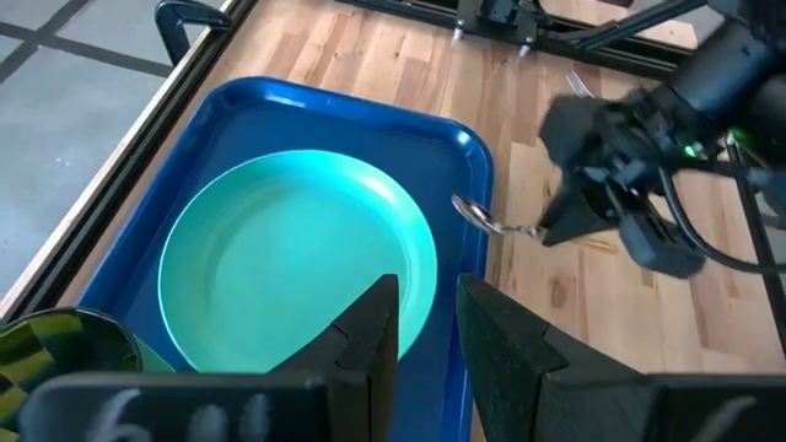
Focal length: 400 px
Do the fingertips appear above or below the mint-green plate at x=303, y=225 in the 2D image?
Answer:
Below
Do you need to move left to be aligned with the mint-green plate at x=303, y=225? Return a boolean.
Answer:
True
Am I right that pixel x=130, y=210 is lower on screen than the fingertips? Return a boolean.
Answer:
False
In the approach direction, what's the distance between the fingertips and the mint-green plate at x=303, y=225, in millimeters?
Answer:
299 millimeters
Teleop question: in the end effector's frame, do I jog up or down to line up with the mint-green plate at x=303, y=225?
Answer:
Down
